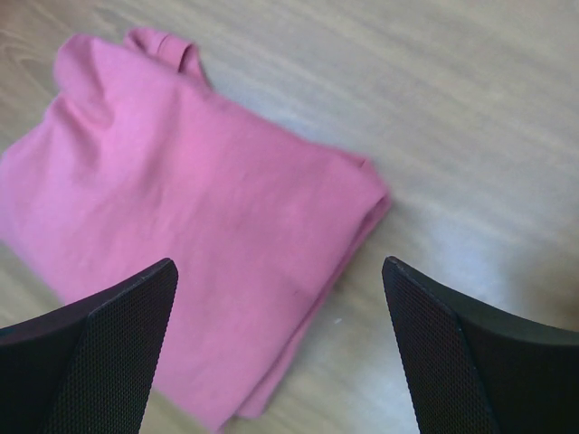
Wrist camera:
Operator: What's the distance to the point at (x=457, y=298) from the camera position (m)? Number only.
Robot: 0.097
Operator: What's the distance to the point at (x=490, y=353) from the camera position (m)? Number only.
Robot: 0.069
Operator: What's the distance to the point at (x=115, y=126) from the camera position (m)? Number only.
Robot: 0.270
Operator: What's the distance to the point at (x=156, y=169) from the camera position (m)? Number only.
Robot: 0.265
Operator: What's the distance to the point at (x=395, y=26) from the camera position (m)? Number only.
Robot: 0.245
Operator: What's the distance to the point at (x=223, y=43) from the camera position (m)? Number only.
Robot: 0.276
